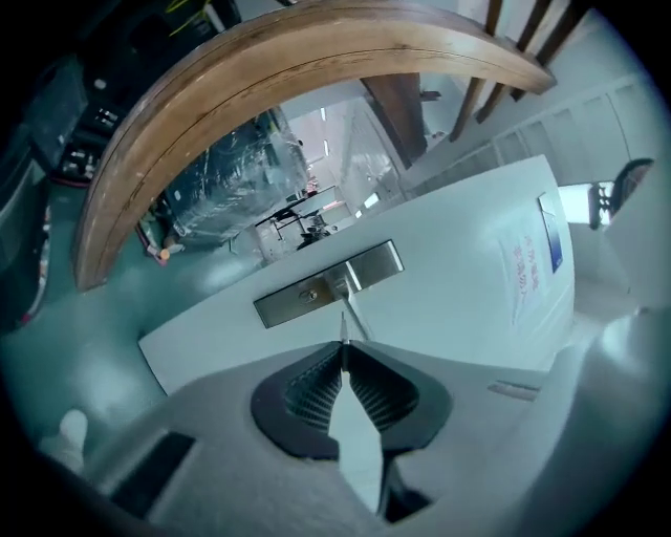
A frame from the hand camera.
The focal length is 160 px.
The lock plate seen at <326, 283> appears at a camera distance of 293 mm.
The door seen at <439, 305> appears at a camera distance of 287 mm.
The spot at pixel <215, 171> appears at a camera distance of 557 mm.
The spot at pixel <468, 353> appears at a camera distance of 282 mm.
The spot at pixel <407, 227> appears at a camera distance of 287 mm.
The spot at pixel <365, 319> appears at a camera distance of 299 mm.
